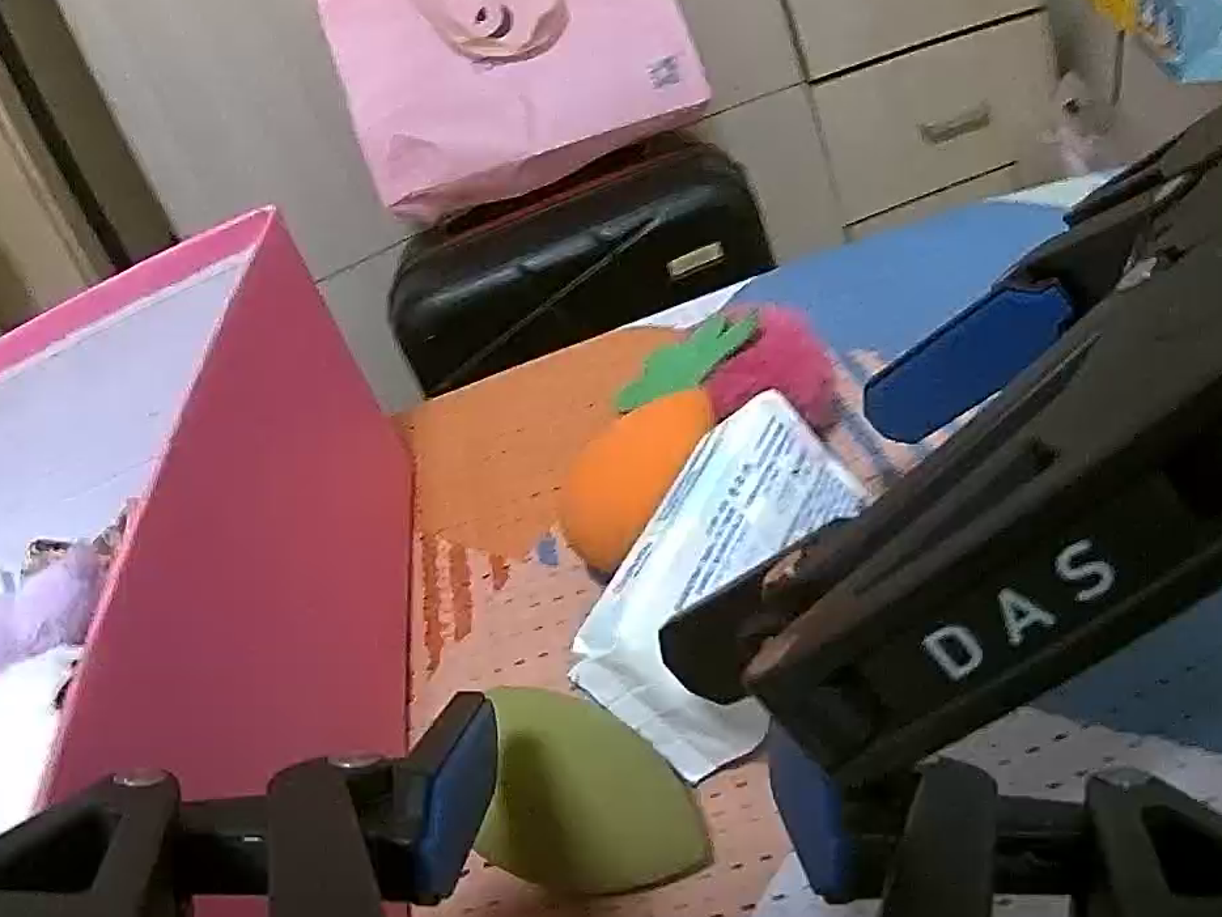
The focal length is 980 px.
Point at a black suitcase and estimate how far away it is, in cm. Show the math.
Pixel: (658, 225)
Endpoints: (391, 326), (749, 190)
Size in pixels = √((749 - 391)² + (326 - 190)²) = 383 px
Actual size ≈ 34.6 cm
Distance = focal length · actual size / size in pixels = 980 · 34.6 / 383 = 88.5 cm
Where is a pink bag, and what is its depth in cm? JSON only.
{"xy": [513, 42], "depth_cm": 81.9}
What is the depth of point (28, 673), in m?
0.19
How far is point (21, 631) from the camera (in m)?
0.21
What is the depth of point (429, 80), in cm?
82.6
